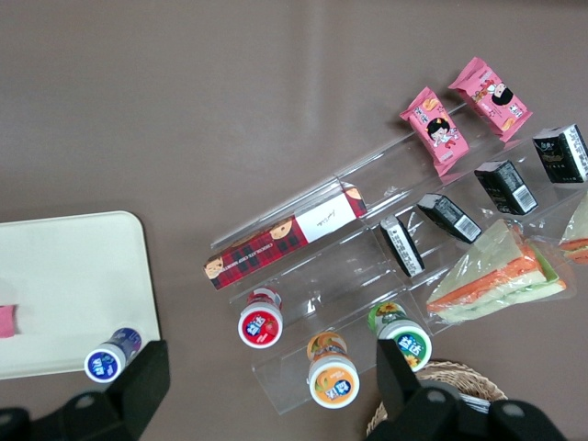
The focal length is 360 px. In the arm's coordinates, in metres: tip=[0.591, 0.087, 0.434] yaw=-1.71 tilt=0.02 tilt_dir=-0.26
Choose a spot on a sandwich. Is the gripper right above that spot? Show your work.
Sandwich: at (503, 271)
Spot straight below the gripper: (291, 234)
Error right in the image: about 0.225 m
Error up in the image: about -0.029 m
Image right, in the arm's axes = (cos(yaw), sin(yaw)) = (cos(-1.71), sin(-1.71)) = (-0.139, -0.990)
Image up, in the arm's axes = (-sin(yaw), cos(yaw)) = (0.990, -0.139)
Move = error right * image right + error up * image up = 0.225 * (-0.139, -0.990) + (-0.029) * (0.990, -0.139) = (-0.060, -0.219) m
Goal = tip + move = (0.591, 0.087) + (-0.060, -0.219) = (0.531, -0.132) m
Length of the move = sqrt((-0.060)^2 + (-0.219)^2) = 0.227 m
Lined up (within 0.02 m)? 0.227 >= 0.02, so no
